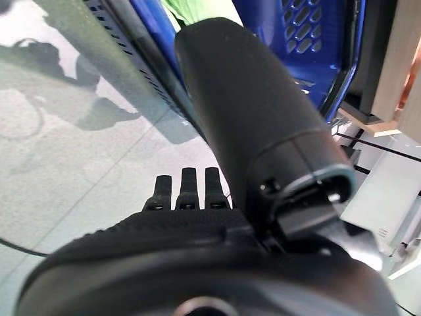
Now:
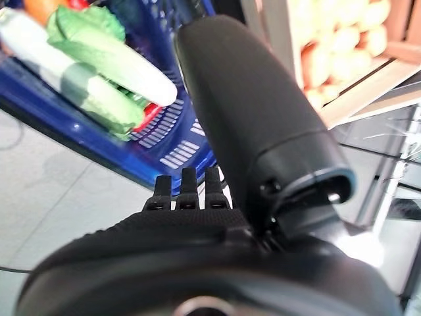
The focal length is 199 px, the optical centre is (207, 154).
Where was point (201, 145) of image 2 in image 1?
hidden
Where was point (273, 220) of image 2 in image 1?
on the gripper
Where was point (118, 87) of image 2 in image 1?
hidden
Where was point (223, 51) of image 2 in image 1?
moved
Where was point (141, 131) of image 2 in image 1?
hidden
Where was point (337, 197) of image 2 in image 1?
on the gripper
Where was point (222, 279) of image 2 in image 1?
on the gripper
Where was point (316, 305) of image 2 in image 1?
on the gripper
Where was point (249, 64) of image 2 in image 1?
moved
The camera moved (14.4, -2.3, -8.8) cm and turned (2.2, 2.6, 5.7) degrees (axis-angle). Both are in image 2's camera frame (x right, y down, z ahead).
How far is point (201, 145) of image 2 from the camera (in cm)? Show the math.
Same point in image 1: hidden, so can't triangulate
Depth ≈ 49.3 cm
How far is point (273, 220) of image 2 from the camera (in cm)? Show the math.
Same point in image 1: it moves with the camera, so can't triangulate
Depth ≈ 6.3 cm
